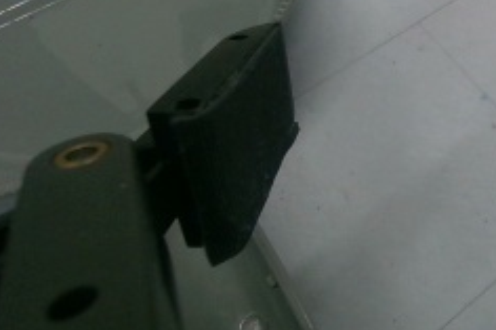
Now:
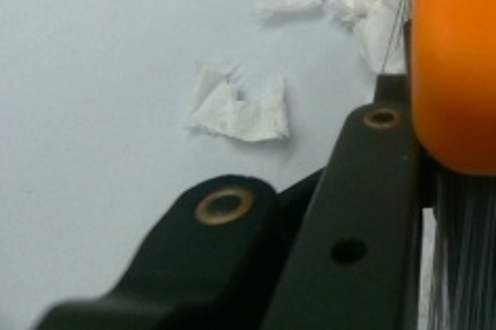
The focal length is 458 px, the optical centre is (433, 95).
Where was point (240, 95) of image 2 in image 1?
out of view
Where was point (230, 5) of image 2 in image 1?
out of view
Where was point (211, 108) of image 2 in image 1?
out of view
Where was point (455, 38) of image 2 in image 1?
moved
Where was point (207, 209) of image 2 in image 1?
on the gripper
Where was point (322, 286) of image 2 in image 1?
on the gripper
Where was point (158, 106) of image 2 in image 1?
out of view
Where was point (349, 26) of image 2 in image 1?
out of view
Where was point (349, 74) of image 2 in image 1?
out of view
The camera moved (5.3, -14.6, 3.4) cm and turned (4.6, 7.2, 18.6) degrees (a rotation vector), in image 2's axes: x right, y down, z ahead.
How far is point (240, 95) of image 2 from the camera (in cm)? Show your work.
Same point in image 1: out of view, so can't triangulate
Depth ≈ 23.7 cm
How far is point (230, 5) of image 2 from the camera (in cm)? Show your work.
Same point in image 1: out of view, so can't triangulate
Depth ≈ 27.4 cm
